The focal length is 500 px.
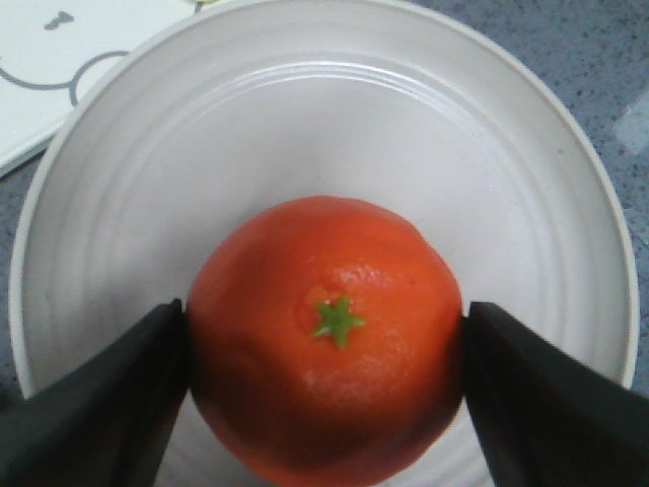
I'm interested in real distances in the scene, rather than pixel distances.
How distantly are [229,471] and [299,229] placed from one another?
9.6cm

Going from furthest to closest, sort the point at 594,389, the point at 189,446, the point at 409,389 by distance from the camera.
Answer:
1. the point at 189,446
2. the point at 409,389
3. the point at 594,389

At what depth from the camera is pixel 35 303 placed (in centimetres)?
14.6

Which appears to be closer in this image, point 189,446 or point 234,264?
point 234,264

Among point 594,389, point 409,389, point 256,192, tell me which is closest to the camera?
point 594,389

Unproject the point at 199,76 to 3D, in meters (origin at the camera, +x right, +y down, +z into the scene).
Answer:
(-0.044, -0.050, 0.174)

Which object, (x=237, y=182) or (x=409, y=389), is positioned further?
(x=237, y=182)

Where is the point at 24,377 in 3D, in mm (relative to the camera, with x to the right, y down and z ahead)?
(-83, 43, 139)

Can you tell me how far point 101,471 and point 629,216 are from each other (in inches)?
8.07

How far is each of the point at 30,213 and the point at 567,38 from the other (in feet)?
0.73

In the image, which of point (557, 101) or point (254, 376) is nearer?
point (254, 376)

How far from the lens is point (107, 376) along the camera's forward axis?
8.0 cm

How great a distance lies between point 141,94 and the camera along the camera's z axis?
0.17 m

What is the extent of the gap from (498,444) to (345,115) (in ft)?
0.43

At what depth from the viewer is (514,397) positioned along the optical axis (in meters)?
0.09

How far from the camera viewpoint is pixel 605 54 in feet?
0.73

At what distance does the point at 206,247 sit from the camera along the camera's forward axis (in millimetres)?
176

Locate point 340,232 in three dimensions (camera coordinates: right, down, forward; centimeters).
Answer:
(0.3, 0.2, 10.3)

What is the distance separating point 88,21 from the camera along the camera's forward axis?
18.7cm

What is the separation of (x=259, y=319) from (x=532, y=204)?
5.29 inches

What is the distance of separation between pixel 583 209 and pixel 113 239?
0.17 meters

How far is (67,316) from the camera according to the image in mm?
154

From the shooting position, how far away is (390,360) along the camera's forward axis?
0.308 feet
